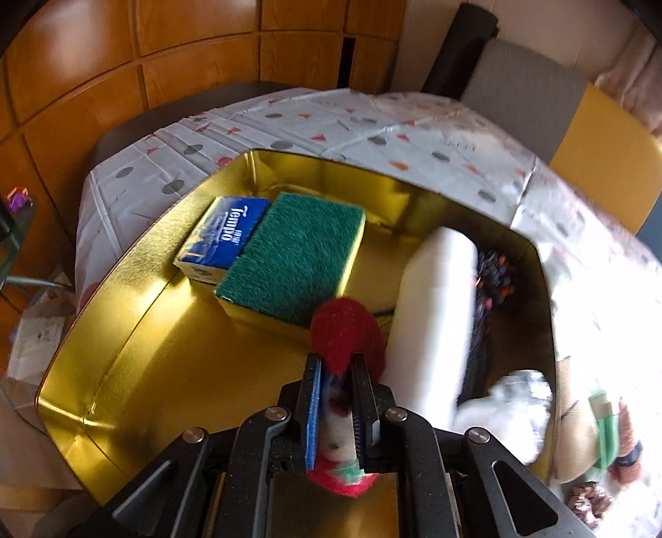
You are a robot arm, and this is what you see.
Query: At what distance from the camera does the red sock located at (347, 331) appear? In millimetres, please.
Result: Close to 122 millimetres.
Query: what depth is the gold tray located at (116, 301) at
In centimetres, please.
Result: Maybe 13.7 centimetres.
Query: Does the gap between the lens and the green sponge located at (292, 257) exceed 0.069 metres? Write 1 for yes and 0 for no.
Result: 1
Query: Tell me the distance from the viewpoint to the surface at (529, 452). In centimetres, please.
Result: Maybe 8.3 centimetres.
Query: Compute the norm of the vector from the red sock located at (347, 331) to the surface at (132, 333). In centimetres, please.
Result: I'd say 15.9 centimetres.
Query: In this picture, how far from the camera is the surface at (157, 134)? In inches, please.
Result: Roughly 15.1 inches from the viewpoint.
